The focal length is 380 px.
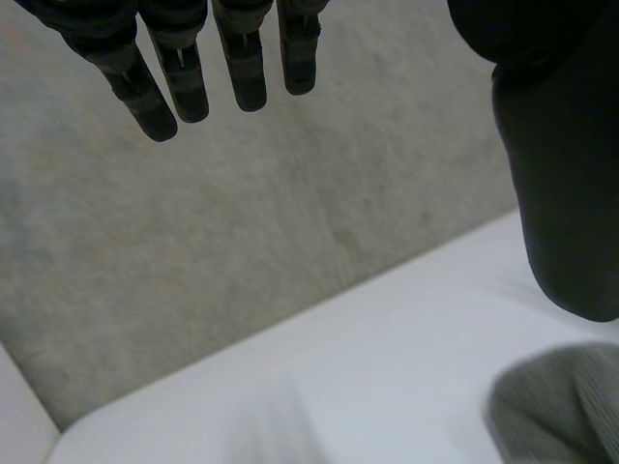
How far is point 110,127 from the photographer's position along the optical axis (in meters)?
0.60

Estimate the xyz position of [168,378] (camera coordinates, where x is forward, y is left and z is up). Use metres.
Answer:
(0.673, 0.253, -0.256)

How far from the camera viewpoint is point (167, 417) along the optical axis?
560mm

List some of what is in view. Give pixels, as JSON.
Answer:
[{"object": "towel", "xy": [561, 406]}]

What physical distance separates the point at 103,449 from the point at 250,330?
28.5 centimetres

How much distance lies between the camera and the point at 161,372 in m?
0.68

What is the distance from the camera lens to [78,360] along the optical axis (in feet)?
2.10

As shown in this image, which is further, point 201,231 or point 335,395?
point 201,231

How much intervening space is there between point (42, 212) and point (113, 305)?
0.19 m

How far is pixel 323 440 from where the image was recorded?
0.42 metres

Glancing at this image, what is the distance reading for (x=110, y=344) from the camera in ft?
2.13

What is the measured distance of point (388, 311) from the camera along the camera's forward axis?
0.64m

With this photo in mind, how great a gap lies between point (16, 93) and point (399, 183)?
2.151 ft

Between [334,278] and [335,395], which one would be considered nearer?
[335,395]

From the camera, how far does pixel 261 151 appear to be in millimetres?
672

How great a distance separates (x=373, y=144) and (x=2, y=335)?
2.336 feet

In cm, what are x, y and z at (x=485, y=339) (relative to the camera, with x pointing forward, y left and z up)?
(50.4, -23.3, -14.0)

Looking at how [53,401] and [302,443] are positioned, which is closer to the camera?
[302,443]
